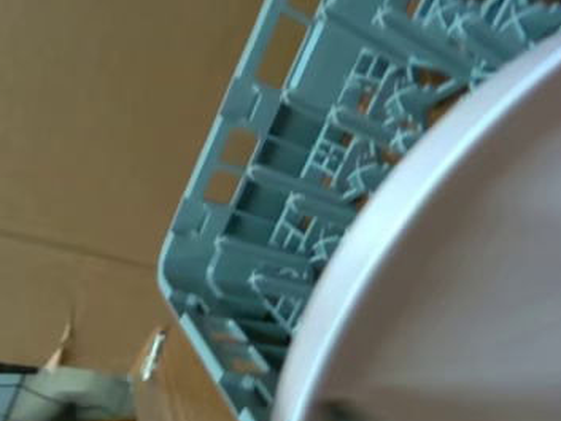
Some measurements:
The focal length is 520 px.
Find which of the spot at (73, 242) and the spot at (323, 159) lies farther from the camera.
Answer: spot at (73, 242)
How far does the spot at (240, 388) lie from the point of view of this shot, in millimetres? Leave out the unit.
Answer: 276
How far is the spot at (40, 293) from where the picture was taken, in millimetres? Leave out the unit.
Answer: 480
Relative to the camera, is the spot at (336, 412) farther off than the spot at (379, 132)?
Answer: Nope.
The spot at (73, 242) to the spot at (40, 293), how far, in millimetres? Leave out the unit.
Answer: 65
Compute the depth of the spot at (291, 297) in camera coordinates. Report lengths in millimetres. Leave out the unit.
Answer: 361
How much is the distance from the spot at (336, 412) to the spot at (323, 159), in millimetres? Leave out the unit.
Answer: 304
